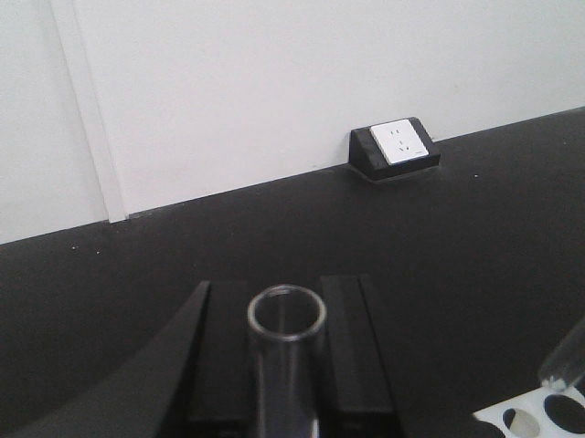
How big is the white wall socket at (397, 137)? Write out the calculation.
Actual span ≈ 8.3 cm
Edge pixels: (388, 122), (409, 159)
Span in pixels = √((409 - 388)² + (159 - 122)²) = 43 px
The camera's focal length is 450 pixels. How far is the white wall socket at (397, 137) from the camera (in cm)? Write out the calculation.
Distance from the camera = focal length · actual span / span in pixels = 450 · 8.3 / 43 = 86.9 cm
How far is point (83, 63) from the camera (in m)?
0.601
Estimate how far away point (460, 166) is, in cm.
85.0
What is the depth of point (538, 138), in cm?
94.7
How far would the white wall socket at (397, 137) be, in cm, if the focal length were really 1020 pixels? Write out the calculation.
Distance from the camera = focal length · actual span / span in pixels = 1020 · 8.3 / 43 = 196.9 cm
